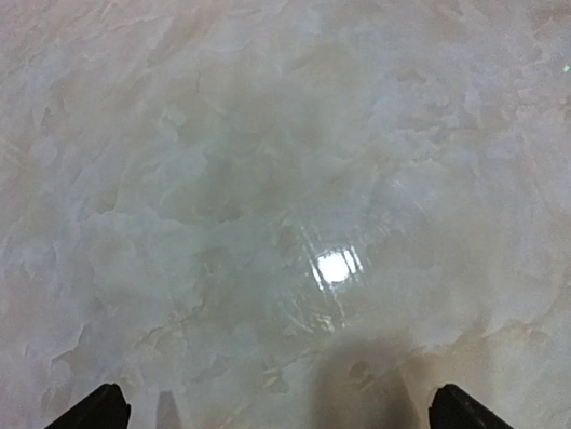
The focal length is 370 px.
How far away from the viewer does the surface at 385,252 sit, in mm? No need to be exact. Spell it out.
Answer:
one hundred twenty-one millimetres
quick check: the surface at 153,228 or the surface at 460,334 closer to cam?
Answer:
the surface at 460,334
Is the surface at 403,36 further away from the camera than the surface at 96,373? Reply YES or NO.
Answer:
YES
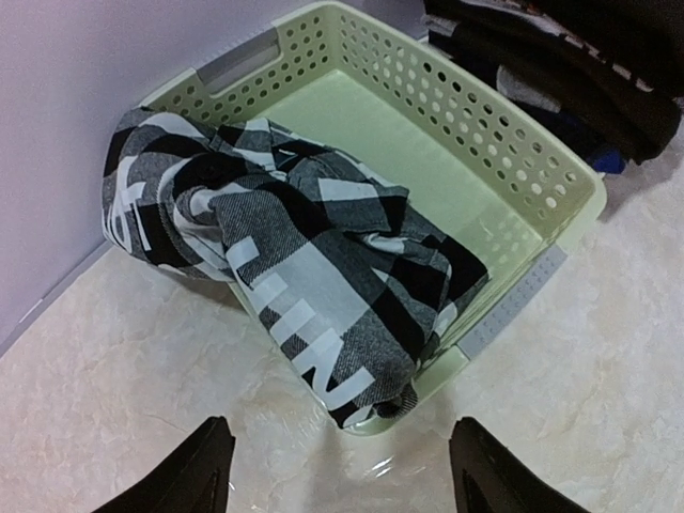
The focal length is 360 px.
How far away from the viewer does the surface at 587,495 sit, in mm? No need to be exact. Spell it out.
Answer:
one hundred seventy-six millimetres
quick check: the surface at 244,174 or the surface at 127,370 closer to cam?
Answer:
the surface at 244,174
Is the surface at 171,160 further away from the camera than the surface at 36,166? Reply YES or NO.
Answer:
NO
